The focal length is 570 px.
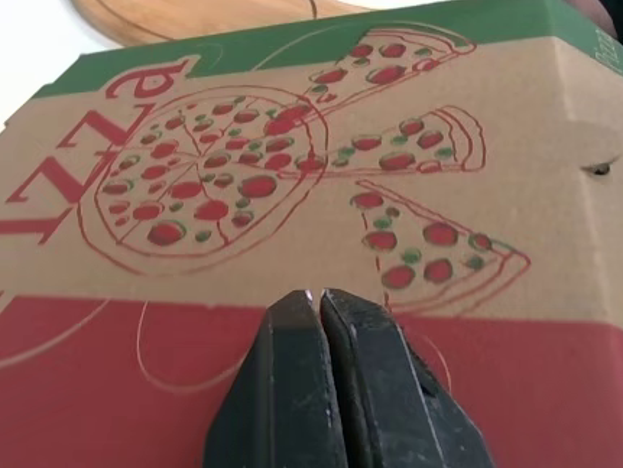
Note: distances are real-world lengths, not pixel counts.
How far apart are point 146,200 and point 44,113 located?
92 millimetres

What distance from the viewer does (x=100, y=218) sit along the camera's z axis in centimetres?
15.2

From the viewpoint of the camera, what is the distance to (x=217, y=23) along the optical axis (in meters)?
0.381

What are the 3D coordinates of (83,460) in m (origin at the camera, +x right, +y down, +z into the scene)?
(-0.039, 0.039, 0.094)

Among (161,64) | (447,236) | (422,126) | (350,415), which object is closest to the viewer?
(350,415)

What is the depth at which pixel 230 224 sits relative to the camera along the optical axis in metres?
0.140

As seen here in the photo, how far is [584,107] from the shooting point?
15.4 cm

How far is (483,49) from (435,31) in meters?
0.022

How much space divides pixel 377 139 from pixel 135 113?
0.092m

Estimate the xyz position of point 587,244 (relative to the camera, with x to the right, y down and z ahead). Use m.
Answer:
(0.054, 0.002, 0.115)

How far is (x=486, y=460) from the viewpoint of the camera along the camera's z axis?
63 millimetres

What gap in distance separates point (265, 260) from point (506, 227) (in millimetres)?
52

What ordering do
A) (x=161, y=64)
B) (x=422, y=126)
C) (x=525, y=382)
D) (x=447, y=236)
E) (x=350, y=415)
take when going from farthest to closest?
1. (x=161, y=64)
2. (x=422, y=126)
3. (x=447, y=236)
4. (x=525, y=382)
5. (x=350, y=415)

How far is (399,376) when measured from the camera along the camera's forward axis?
0.070 m

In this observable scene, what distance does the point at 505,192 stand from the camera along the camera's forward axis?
0.130 metres

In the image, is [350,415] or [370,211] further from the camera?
[370,211]

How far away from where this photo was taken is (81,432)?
99 millimetres

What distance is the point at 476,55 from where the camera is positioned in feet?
0.577

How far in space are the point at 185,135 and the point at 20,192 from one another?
54 mm

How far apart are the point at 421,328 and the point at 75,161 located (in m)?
0.129

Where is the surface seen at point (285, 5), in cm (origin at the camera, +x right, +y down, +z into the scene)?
(-2.0, -17.0, 42.8)

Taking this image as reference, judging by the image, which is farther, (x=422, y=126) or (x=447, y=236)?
(x=422, y=126)

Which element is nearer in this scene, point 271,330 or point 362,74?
point 271,330
